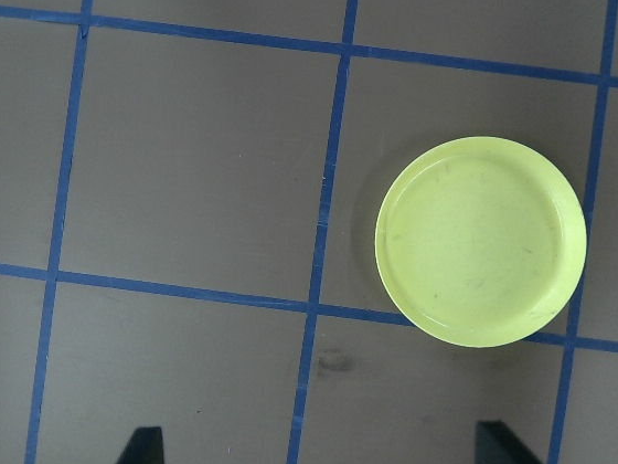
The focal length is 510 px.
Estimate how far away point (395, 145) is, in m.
0.47
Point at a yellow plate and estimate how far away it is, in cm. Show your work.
Pixel: (481, 228)
Opposite edges: (375, 241), (585, 241)
Apparent span = 585 - 375 = 210 px
Actual span ~ 18.4 cm
Distance from the camera = focal length * actual span / apparent span = 510 * 18.4 / 210 = 44.7 cm
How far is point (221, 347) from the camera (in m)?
0.47
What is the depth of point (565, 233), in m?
0.46
